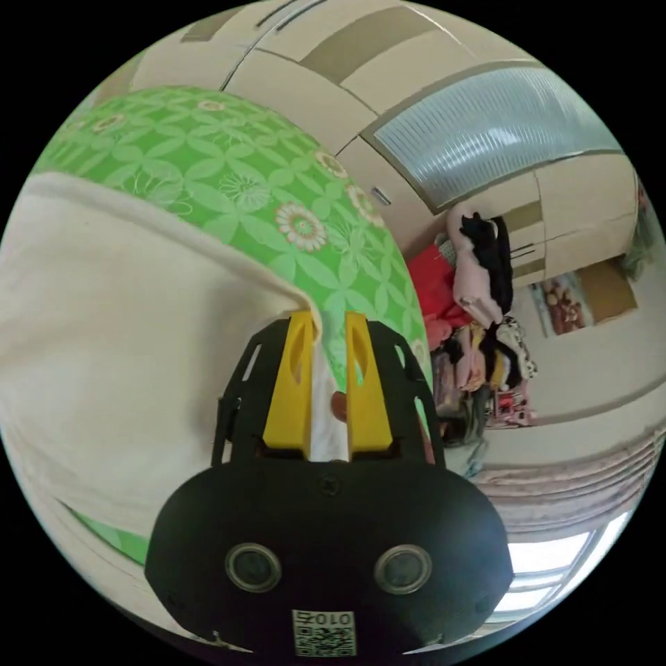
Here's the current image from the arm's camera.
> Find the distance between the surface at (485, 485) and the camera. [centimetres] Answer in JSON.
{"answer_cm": 102.4}
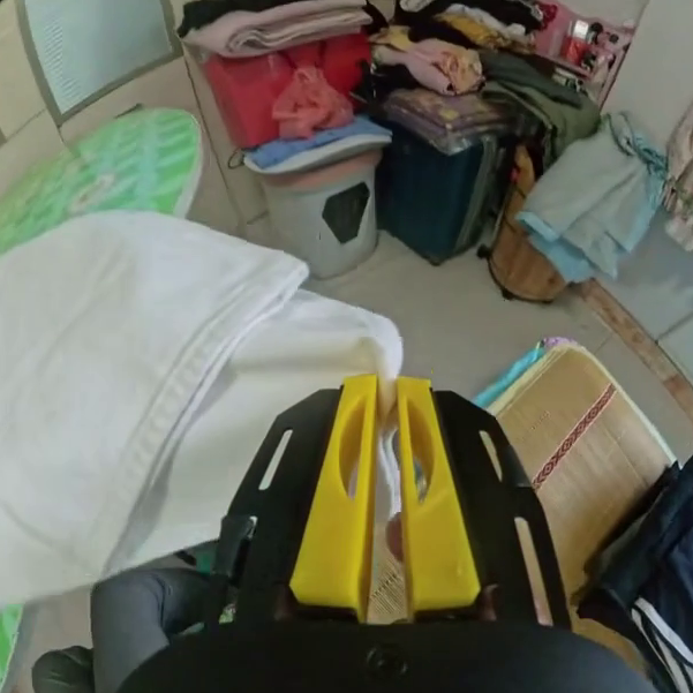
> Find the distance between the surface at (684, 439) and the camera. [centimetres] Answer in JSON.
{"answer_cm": 88.8}
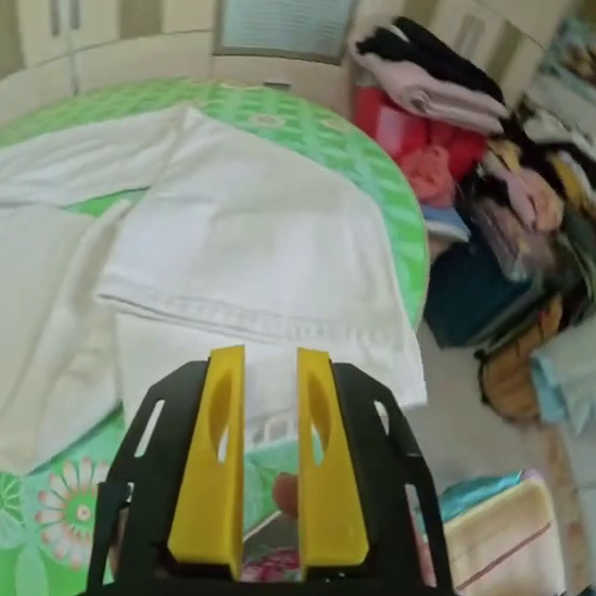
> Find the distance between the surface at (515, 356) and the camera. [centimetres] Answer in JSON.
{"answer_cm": 124.2}
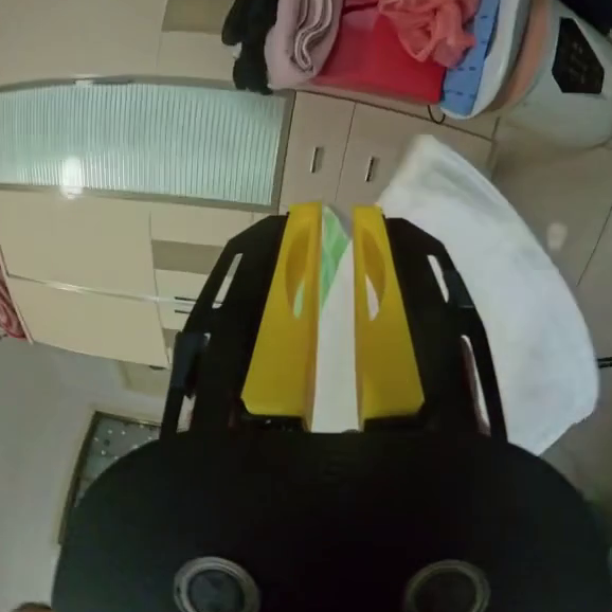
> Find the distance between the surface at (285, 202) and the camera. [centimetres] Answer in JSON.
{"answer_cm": 121.8}
